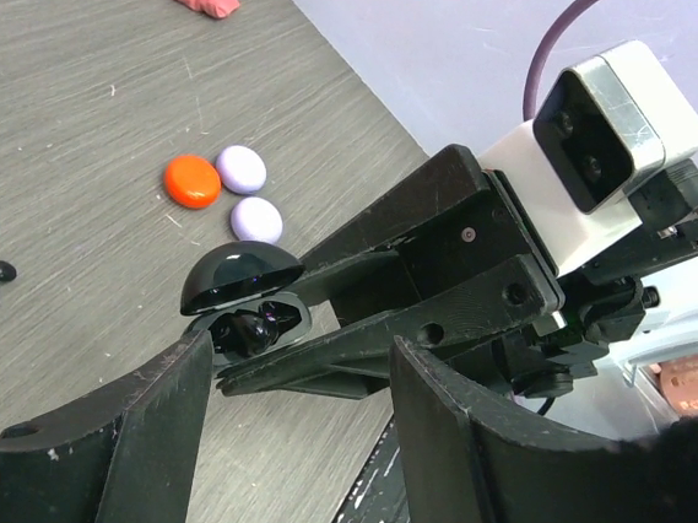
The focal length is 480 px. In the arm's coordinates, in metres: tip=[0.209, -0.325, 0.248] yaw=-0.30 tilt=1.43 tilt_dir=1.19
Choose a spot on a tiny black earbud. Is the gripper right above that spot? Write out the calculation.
Tiny black earbud: pixel (1, 270)
Going straight down, the gripper lands at: (252, 374)
Gap right in the picture ≈ -0.108 m
Gap up in the picture ≈ 0.106 m
Picture right, in the arm's axes = (cos(yaw), sin(yaw)) = (cos(-0.30), sin(-0.30)) = (0.955, -0.296)
Picture up, in the arm's axes = (-sin(yaw), cos(yaw)) = (0.296, 0.955)
Move = gap right × picture right + gap up × picture up = -0.108 × (0.955, -0.296) + 0.106 × (0.296, 0.955) = (-0.072, 0.133) m
Goal = tip + move = (0.209, -0.325) + (-0.072, 0.133) = (0.137, -0.192) m
Length of the move = √((-0.072)² + 0.133²) = 0.151 m
Lined up (within 0.02 m)? 0.151 ≥ 0.02, so no
